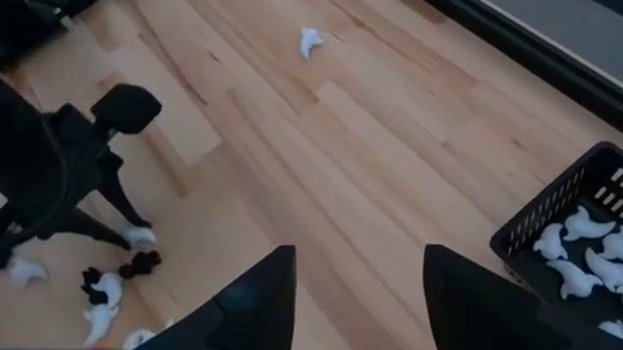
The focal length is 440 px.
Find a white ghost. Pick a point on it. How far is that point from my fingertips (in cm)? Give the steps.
Where the fingertips would meet: at (359, 261), depth: about 10.9 cm
White ghost: at (590, 230), depth: about 31.2 cm
Ahead = object depth - fingertip depth = 31.2 - 10.9 = 20.3 cm
Right of the fingertips: about 18.6 cm
Down from the fingertips: about 1.3 cm
Straight-line distance = sqrt(ahead^2 + right^2 + down^2) = sqrt(20.3^2 + 18.6^2 + 1.3^2) = 27.6 cm
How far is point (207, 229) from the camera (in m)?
0.385
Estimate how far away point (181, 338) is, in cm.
6.2
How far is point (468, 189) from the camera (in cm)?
35.5
